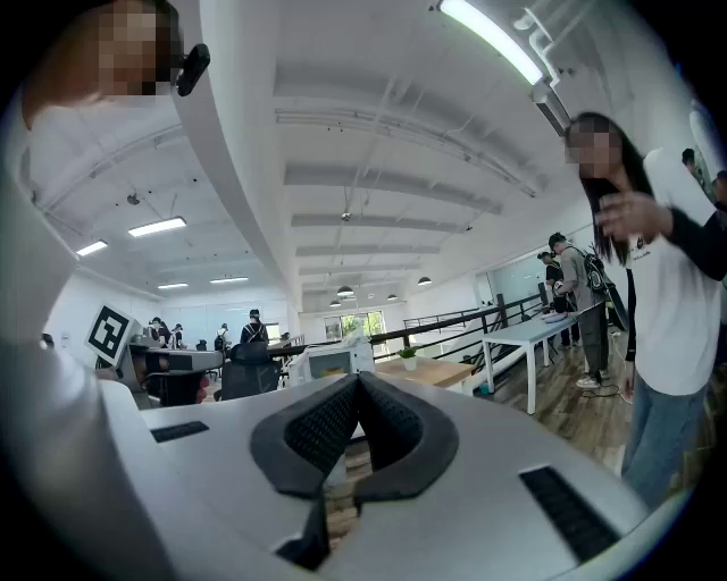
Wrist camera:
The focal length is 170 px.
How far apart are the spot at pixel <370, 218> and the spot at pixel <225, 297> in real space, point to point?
5.42 m
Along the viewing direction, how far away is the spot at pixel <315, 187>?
2.99 m
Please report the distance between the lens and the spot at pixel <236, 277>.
4.62 m
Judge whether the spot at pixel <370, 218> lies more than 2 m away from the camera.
yes
